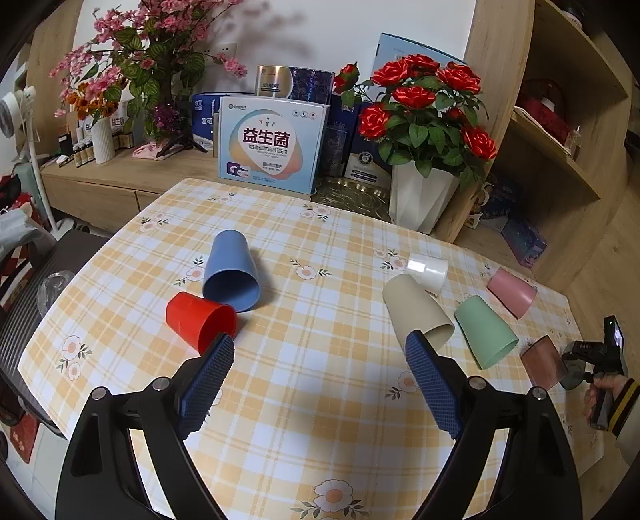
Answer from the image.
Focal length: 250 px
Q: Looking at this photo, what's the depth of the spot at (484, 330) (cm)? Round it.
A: 29 cm.
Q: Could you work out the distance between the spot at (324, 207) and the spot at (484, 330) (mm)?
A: I'd say 408 mm.
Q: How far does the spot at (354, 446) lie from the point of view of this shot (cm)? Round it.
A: Roughly 20 cm.
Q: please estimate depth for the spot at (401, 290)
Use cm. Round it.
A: The depth is 32 cm.
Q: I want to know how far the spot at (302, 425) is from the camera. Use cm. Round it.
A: About 22 cm from the camera.
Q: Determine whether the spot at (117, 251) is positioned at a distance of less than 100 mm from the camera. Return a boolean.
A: False
